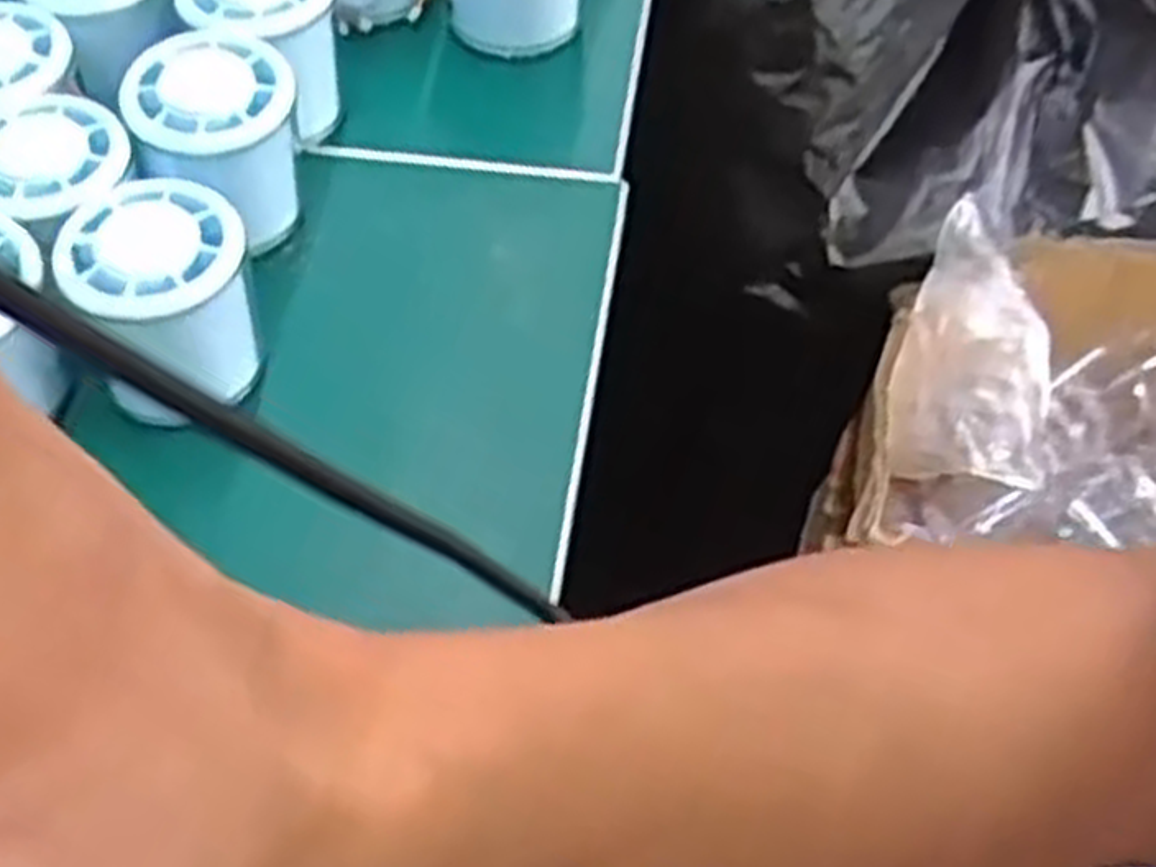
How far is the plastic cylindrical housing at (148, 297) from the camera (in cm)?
41.3
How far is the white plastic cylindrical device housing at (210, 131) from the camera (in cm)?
45.1
